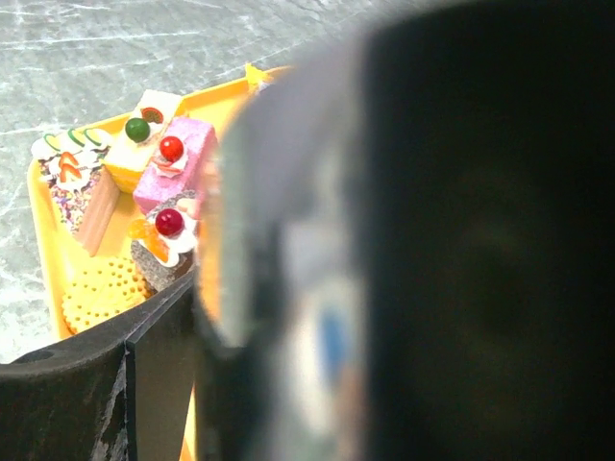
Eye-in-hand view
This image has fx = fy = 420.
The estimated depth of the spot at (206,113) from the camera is 31.2 cm.
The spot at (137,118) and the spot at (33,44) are 19.3 cm apart.
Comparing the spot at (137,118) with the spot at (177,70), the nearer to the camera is the spot at (137,118).
